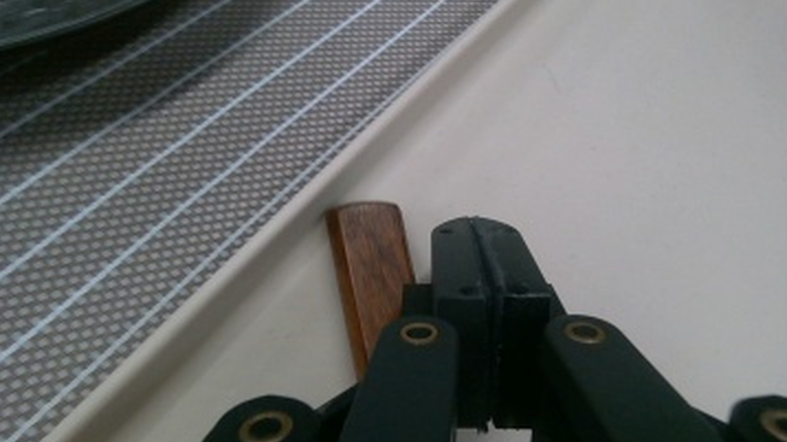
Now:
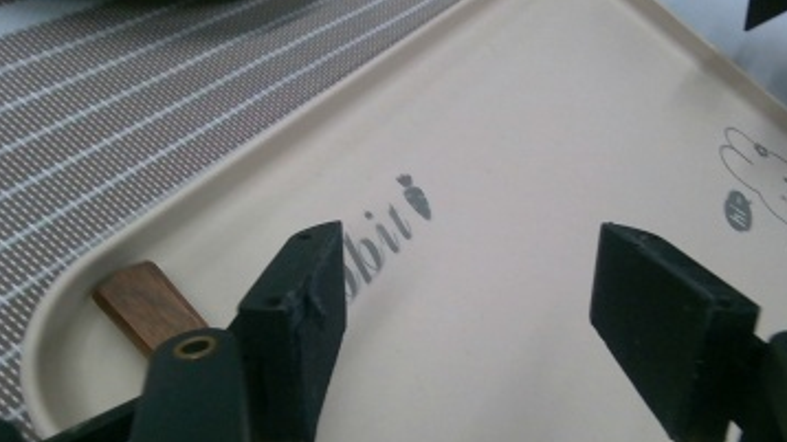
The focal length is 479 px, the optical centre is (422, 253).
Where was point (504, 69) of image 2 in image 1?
[575, 110]
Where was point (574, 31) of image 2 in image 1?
[684, 17]
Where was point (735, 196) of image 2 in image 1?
out of view
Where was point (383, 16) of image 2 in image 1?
[369, 40]
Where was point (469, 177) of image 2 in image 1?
hidden
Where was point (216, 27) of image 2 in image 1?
[63, 115]
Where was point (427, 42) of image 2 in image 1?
[442, 88]
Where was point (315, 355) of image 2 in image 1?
on the gripper
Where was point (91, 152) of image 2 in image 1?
out of view
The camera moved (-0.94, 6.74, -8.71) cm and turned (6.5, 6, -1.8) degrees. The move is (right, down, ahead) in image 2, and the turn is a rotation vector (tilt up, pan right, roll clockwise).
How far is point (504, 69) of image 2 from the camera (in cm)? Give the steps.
Same point in image 1: (575, 110)
Lens distortion: small
Corrected for the turn = (575, 110) rotated by (-6.5, -6, 1.8) degrees = (521, 174)
Disparity in y = 174 − 69 = 105 px
Pixels from centre = 174 − 253 = -79 px
Depth = (focal length × move down − pixels from centre × move ahead) / disparity = (479 × 6.74 − (-79) × (-8.71)) / 105 = (3228.46 − 688.09) / 105 = 2540.37 / 105 = 24.2 cm
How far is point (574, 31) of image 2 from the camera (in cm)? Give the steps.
Same point in image 1: (684, 17)
Lens distortion: small
Corrected for the turn = (684, 17) rotated by (-6.5, -6, 1.8) degrees = (618, 97)
Disparity in y = 97 − 31 = 66 px
Pixels from centre = 97 − 253 = -156 px
Depth = (focal length × move down − pixels from centre × move ahead) / disparity = (479 × 6.74 − (-156) × (-8.71)) / 66 = (3228.46 − 1358.76) / 66 = 1869.7 / 66 = 28.3 cm
